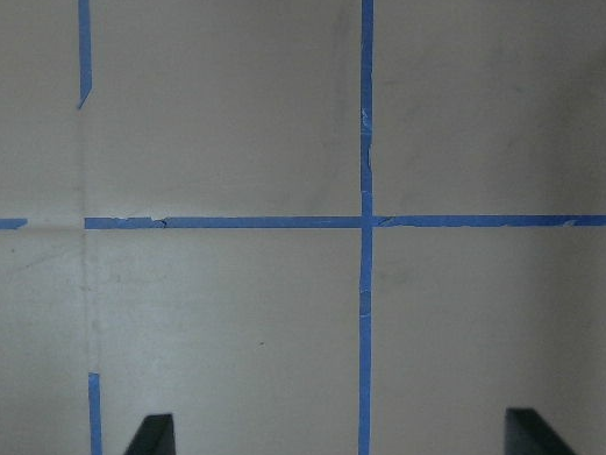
estimated depth of the spot at pixel x=493, y=59:
467mm
Distance (the spot at pixel x=468, y=402, the spot at pixel x=464, y=356):
42mm
the spot at pixel x=464, y=356 camera depth:
489mm
depth of the spot at pixel x=285, y=38:
465mm
camera depth of the spot at pixel x=572, y=222:
479mm
the spot at pixel x=511, y=260 depth value:
482mm
